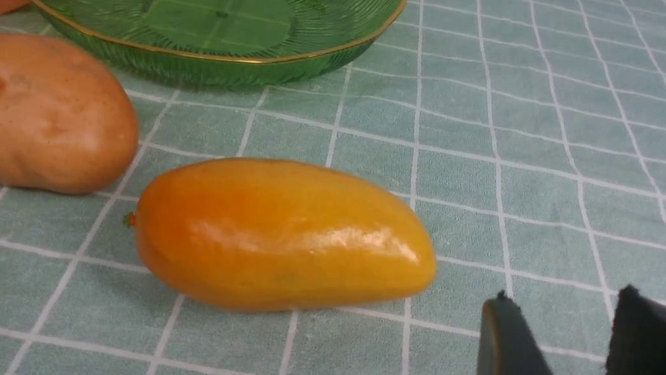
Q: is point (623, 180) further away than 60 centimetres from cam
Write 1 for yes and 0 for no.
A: 0
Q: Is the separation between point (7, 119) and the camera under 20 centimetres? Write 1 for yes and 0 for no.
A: 0
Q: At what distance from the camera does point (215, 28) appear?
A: 40.3 centimetres
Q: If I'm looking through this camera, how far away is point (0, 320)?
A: 22.4 centimetres
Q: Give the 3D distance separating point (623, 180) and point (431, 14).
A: 20.3 centimetres
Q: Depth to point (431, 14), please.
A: 46.5 centimetres
